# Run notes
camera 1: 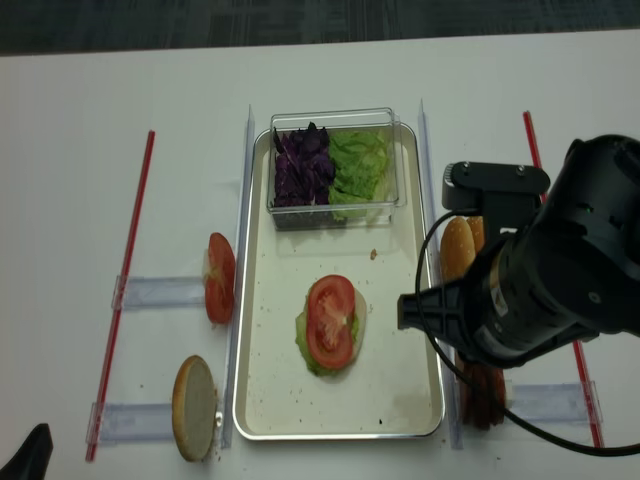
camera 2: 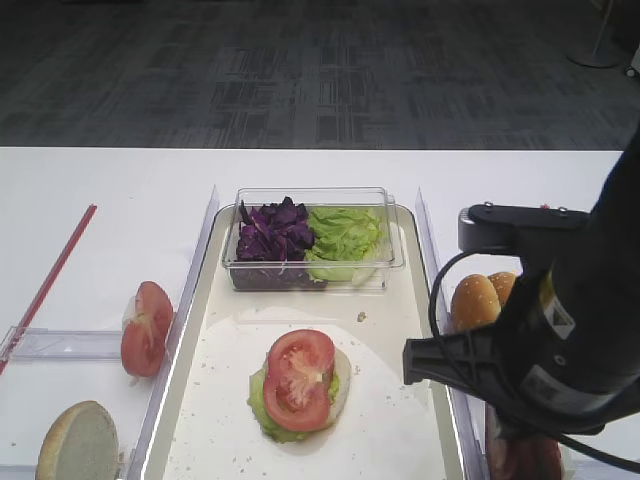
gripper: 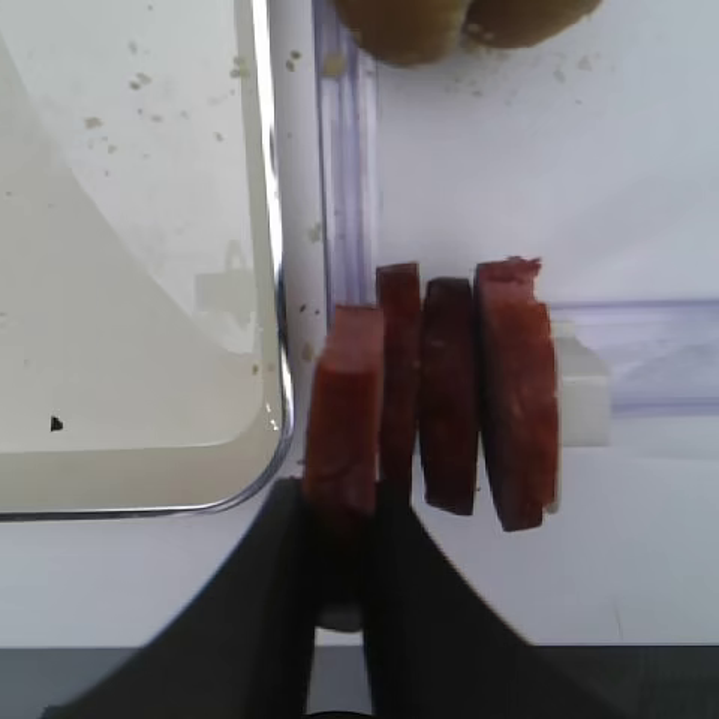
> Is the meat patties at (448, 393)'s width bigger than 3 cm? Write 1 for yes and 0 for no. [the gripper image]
0
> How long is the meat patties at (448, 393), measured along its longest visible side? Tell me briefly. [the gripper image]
Around 5.5 cm long.
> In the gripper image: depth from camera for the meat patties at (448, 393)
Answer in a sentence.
It's 16.0 cm away.
